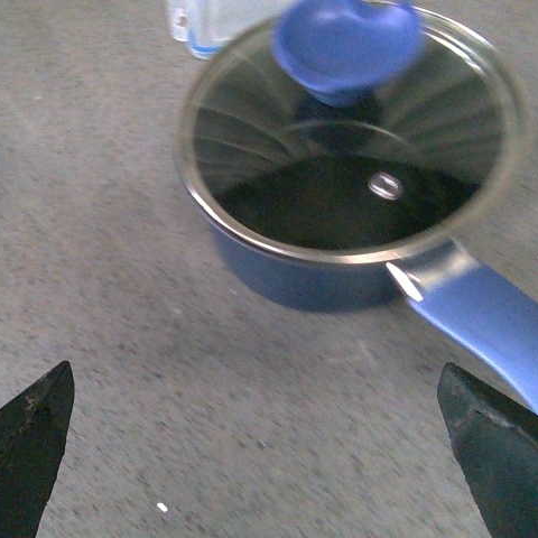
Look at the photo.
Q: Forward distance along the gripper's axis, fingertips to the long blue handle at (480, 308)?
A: Around 7.5 cm forward.
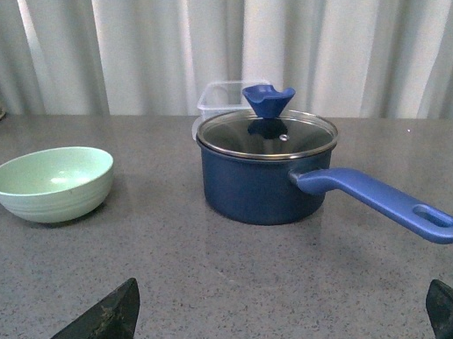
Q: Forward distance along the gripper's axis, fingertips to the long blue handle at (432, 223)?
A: Around 12.7 cm forward.
